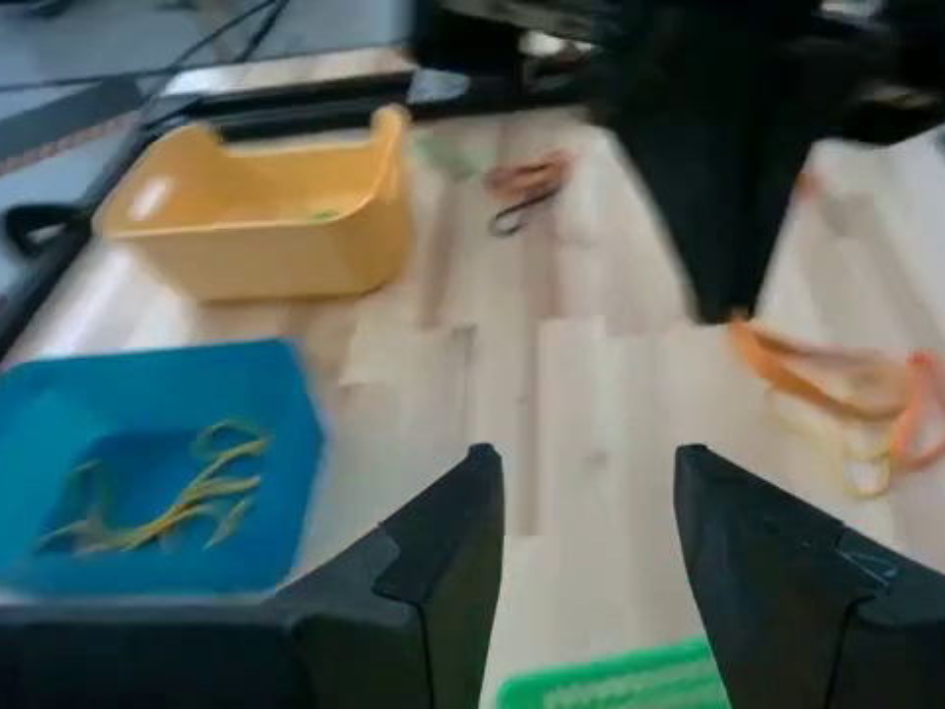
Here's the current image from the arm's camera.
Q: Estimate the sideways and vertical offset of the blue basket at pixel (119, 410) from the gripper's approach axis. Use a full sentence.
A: In the tool frame, pointing the fingers straight at the blue basket at pixel (119, 410) calls for a shift of 10.7 in left and 4.3 in down.
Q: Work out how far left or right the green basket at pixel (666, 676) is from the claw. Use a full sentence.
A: The left/right displacement of the green basket at pixel (666, 676) relative to the tool tip is 1.6 in right.
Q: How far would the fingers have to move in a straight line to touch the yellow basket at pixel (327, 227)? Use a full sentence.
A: The yellow basket at pixel (327, 227) is located 13.5 in from the end effector's fingertips.
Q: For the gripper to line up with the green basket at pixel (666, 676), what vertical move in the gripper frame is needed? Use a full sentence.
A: The gripper-frame vertical offset from the gripper line to the green basket at pixel (666, 676) comes out to 5.7 in down.
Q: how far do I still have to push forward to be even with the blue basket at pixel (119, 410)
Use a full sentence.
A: The gripper's remaining advance to be level with the blue basket at pixel (119, 410) is 10.4 in.
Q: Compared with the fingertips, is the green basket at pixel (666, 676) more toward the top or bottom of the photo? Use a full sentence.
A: The green basket at pixel (666, 676) is closer to the bottom edge than the fingertips.
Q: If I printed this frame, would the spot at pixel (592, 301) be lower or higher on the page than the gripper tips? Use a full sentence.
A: The spot at pixel (592, 301) is higher in the frame.
